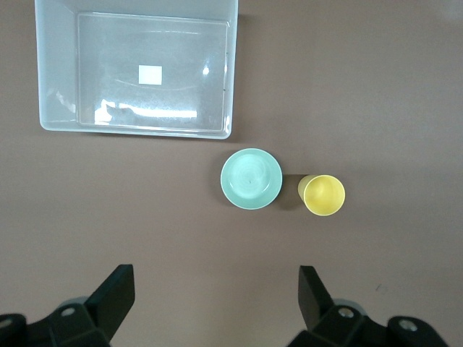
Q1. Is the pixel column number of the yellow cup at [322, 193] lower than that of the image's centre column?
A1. no

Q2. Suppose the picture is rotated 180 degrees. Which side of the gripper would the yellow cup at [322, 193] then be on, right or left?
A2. left

